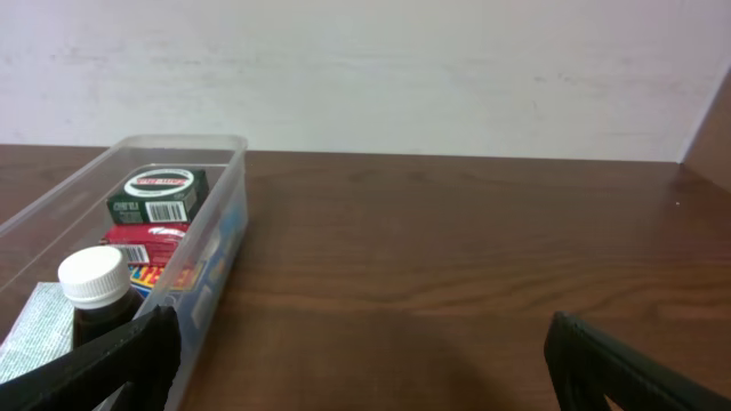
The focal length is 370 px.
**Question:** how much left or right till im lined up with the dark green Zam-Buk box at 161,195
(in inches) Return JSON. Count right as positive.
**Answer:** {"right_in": -6.6}

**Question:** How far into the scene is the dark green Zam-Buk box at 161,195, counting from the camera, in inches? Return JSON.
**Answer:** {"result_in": 12.0}

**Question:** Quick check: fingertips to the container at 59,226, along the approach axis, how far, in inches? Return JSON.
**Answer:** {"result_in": 7.1}

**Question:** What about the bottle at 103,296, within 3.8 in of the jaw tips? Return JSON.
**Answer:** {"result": false}

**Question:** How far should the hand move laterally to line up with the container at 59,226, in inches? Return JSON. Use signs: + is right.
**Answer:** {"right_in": -9.4}

